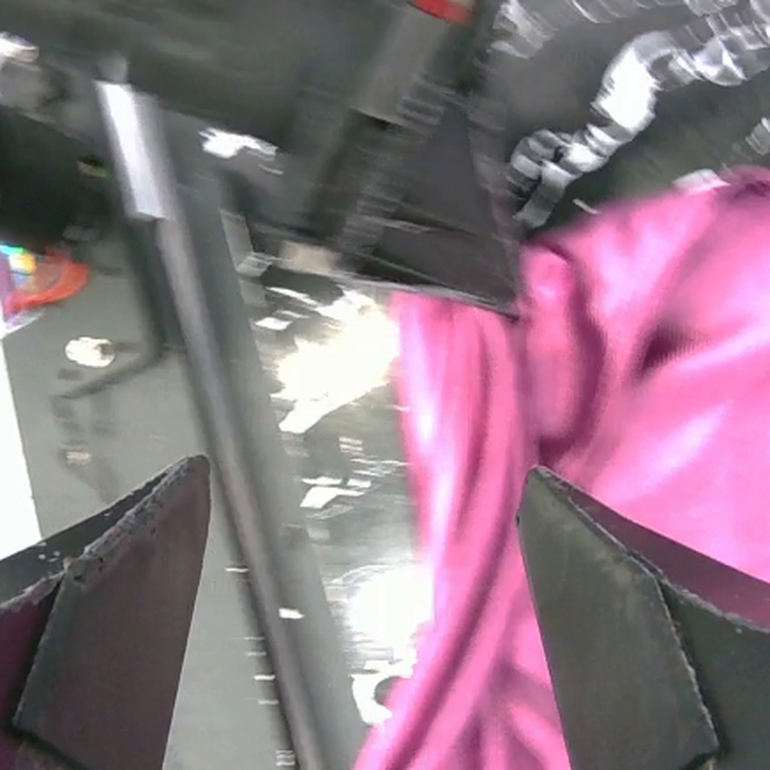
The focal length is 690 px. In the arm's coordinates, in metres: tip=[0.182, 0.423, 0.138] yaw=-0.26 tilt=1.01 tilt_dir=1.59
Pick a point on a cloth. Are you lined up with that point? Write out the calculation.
Cloth: at (707, 359)
Spot straight below the gripper: (474, 466)
Gap right in the image: about 0.075 m
Gap up in the image: about 0.037 m
Image right, in the arm's axes = (cos(yaw), sin(yaw)) = (cos(-0.26), sin(-0.26)) = (0.966, -0.257)
Image up, in the arm's axes = (-sin(yaw), cos(yaw)) = (0.257, 0.966)
Move = gap right * image right + gap up * image up = 0.075 * (0.966, -0.257) + 0.037 * (0.257, 0.966) = (0.082, 0.016) m
Goal = tip + move = (0.182, 0.423) + (0.082, 0.016) = (0.264, 0.439) m
Distance to move = sqrt(0.082^2 + 0.016^2) = 0.084 m
Lined up (within 0.02 m)? 0.084 >= 0.02, so no
